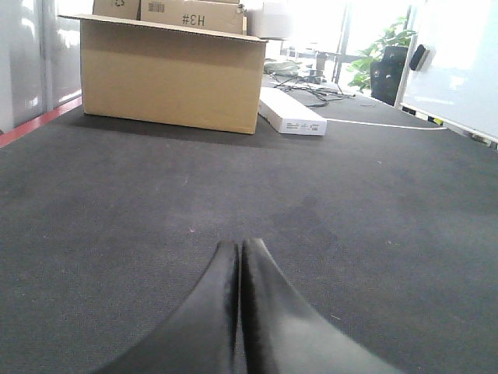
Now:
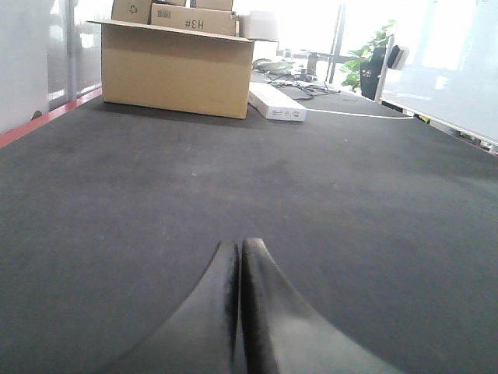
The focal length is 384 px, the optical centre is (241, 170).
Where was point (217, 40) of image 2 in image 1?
[222, 39]
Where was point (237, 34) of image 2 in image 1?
[245, 32]
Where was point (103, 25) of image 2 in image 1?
[82, 21]
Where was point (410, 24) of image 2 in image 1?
[437, 21]
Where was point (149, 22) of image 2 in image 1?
[139, 17]
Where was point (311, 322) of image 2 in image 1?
on the gripper
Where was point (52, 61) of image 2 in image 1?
[18, 65]
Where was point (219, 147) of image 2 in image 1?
[226, 179]
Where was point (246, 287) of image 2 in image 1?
on the gripper
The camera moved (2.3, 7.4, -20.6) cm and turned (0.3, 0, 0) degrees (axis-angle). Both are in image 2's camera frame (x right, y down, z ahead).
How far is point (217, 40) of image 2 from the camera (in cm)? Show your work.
Same point in image 1: (222, 39)
Lens distortion: small
Without the rotation = (222, 39) rotated by (-0.3, 0, 0) degrees = (222, 41)
Disparity in x = 222 − 217 = 5 px, too small to triangulate
Estimated depth ≈ 112.6 cm
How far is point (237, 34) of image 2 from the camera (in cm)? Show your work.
Same point in image 1: (245, 32)
Lens distortion: small
Without the rotation = (245, 32) rotated by (-0.3, 0, 0) degrees = (245, 34)
Disparity in x = 245 − 237 = 8 px, too small to triangulate
Estimated depth ≈ 116.5 cm
